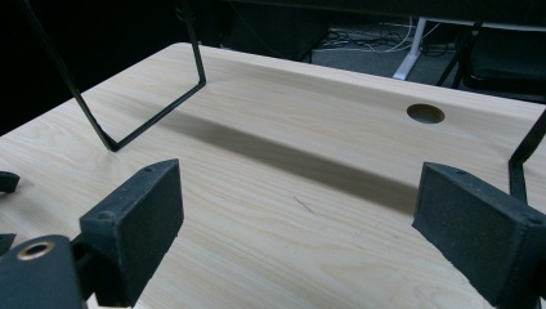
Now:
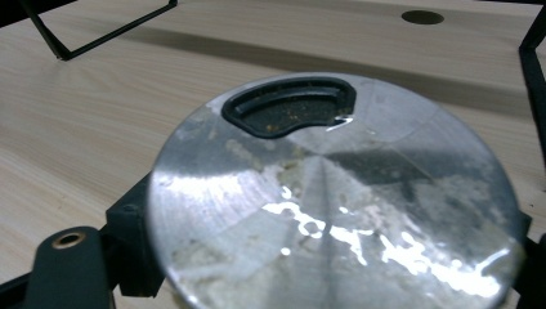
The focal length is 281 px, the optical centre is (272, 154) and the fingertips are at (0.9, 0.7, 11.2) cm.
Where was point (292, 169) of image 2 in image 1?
out of view
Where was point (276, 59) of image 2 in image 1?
[295, 163]
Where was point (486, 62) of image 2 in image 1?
[479, 176]
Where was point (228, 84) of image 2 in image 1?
[255, 191]
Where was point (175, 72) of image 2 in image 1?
[209, 173]
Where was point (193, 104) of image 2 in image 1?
[226, 214]
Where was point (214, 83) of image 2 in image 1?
[242, 188]
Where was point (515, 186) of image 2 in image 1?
out of view
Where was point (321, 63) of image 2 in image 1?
[335, 170]
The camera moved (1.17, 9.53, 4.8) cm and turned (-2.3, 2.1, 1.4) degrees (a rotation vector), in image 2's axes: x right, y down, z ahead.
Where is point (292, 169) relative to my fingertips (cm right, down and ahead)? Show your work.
In image 1: out of view, so can't triangulate
Depth by eye ≈ 6.5 cm
Right of the camera = (x - centre x) · depth / focal length = (292 - 272) · 6.5 / 281 = 0.5 cm
Down from the camera = (y - centre y) · depth / focal length = (169 - 154) · 6.5 / 281 = 0.3 cm
From the fingertips = (right, down, depth) - fingertips = (0.5, 0.3, 6.5) - (0.9, 0.7, 11.2) = (-0.4, -0.4, -4.7) cm
Between the fingers? maybe
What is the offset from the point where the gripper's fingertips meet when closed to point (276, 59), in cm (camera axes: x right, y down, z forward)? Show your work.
In image 1: (295, 163)
Lens distortion: small
Corrected for the turn = (295, 163) rotated by (2.3, -2.1, -1.4) degrees = (285, 151)
Disparity in y = 151 - 59 = 92 px
Pixels from centre = 151 - 154 = -3 px
Depth = (focal length · move down - pixels from centre · move ahead) / disparity = (281 · 9.53 - (-3) · 4.8) / 92 = (2677.93 - (-14.4)) / 92 = 2692.33 / 92 = 29.3 cm
Right of the camera = (x - centre x) · depth / focal length = (276 - 272) · 29.3 / 281 = 0.4 cm
Down from the camera = (y - centre y) · depth / focal length = (59 - 154) · 29.3 / 281 = -9.9 cm
From the fingertips = (right, down, depth) - fingertips = (0.4, -9.9, 29.3) - (0.9, 0.7, 11.2) = (-0.5, -10.6, 18.1) cm
Between the fingers? no
